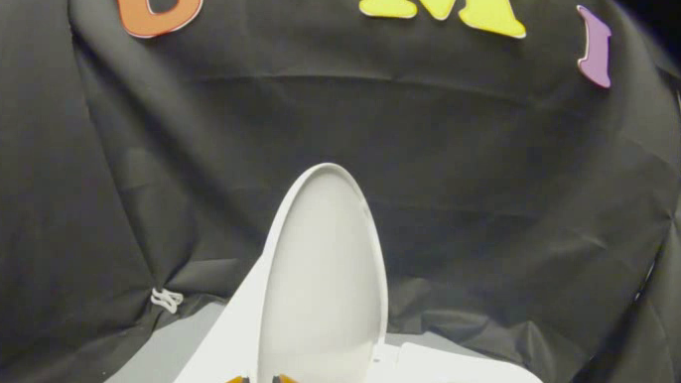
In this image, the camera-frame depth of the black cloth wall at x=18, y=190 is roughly 0.25 m.
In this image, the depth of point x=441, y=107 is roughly 0.38 m.
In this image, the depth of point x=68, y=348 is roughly 0.26 m.
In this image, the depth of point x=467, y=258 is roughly 0.45 m.
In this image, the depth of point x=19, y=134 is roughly 0.25 m.
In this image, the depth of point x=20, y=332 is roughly 0.21 m.
